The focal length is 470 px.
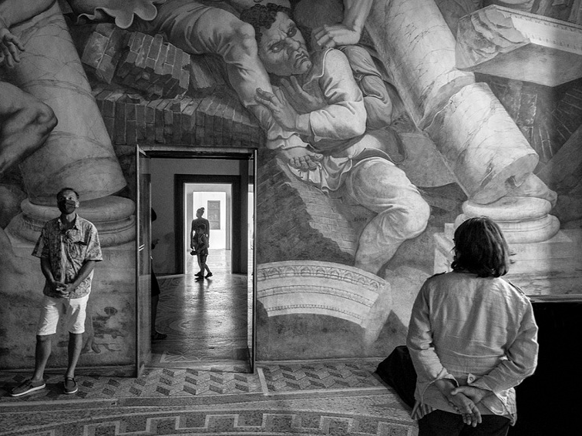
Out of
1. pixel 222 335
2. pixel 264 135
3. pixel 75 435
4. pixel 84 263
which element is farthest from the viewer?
pixel 222 335

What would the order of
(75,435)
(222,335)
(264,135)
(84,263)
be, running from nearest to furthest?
(75,435) < (84,263) < (264,135) < (222,335)

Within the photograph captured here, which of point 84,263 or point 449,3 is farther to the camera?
point 449,3

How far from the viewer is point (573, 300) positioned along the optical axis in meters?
2.62

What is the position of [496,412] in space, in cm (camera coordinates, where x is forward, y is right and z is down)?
(183, 80, 76)

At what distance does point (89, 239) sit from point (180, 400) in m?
1.55

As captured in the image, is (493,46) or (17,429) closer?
(17,429)

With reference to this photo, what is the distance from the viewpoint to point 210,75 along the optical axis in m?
4.57

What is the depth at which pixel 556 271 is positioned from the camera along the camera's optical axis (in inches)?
207

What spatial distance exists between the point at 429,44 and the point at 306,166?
1.83 metres

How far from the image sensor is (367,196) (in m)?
4.83

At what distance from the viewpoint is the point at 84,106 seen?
4.38 metres

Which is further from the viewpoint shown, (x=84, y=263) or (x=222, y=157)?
(x=222, y=157)

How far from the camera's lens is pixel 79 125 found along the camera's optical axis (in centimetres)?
438

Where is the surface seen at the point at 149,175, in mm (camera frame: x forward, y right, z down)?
(4798, -1452, -438)

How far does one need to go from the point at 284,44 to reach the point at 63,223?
2651mm

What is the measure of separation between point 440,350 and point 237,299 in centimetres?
603

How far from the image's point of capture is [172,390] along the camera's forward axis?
4.08m

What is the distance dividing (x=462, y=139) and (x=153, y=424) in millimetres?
3953

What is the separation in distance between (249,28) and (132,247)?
242cm

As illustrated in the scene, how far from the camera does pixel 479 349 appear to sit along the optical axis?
71.6 inches

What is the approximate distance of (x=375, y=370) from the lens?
4627mm

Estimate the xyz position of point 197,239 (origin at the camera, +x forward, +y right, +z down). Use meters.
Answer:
(9.21, -1.83, 0.42)
